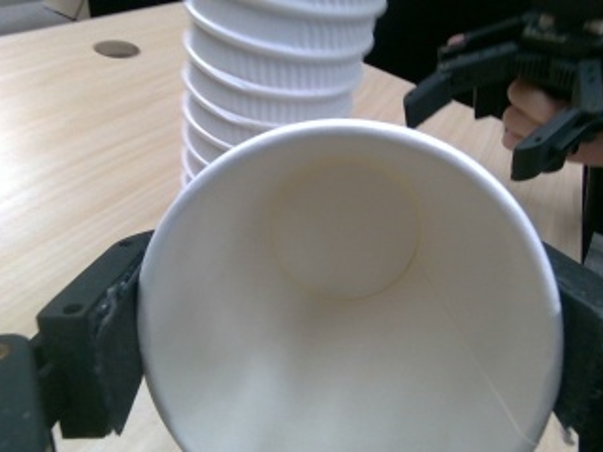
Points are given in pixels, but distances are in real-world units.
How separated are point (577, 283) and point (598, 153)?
0.304 meters

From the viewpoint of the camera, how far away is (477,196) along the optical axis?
0.238 feet

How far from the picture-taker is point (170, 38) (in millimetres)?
508

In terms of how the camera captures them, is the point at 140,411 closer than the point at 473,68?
Yes

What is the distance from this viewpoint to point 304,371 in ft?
0.323

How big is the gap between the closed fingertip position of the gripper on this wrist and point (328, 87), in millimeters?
81

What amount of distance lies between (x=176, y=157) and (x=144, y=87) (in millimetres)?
123

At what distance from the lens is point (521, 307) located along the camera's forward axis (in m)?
0.075

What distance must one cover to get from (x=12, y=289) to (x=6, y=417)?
212 mm

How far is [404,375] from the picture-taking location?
0.095 metres

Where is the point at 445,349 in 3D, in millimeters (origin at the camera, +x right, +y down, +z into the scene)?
(32, 28, 92)

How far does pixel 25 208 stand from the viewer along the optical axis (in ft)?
0.857

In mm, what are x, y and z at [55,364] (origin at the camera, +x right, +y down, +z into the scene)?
(-38, 22, 62)

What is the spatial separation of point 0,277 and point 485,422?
0.250 meters

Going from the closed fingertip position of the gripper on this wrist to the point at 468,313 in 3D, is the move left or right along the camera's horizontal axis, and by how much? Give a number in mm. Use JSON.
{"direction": "right", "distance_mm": 31}

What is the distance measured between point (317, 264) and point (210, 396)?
0.165 feet

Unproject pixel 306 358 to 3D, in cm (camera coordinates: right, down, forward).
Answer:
(0.1, 3.3, 10.1)

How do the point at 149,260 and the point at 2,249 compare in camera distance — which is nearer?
the point at 149,260

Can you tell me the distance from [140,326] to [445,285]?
0.068 m

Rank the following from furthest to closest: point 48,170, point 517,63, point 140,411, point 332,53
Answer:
point 48,170, point 517,63, point 140,411, point 332,53

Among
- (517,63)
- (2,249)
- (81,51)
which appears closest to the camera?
(2,249)

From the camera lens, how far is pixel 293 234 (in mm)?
117

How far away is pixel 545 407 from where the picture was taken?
70mm

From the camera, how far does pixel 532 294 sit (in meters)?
0.072

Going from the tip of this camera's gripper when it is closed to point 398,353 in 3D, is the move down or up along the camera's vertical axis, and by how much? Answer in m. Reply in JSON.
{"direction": "down", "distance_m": 0.023}

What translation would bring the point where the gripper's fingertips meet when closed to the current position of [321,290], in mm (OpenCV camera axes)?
(1, 12, 11)

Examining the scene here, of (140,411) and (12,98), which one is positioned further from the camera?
(12,98)
